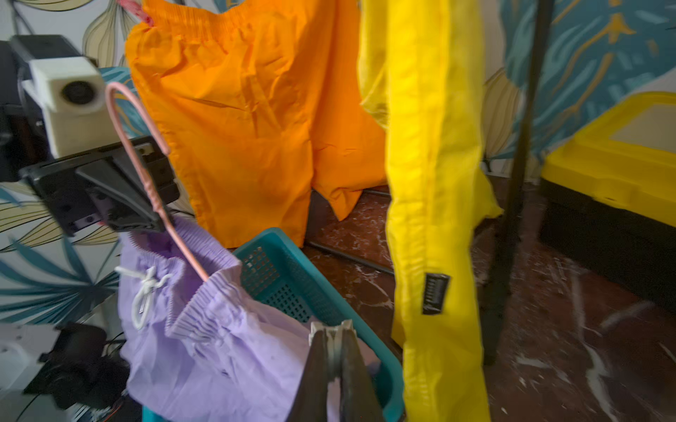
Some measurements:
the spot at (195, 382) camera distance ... 269 millimeters
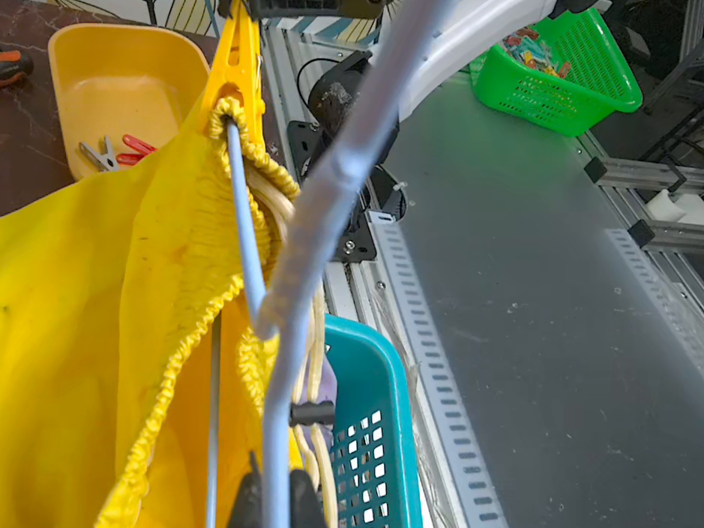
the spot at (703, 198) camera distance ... 940 millimeters
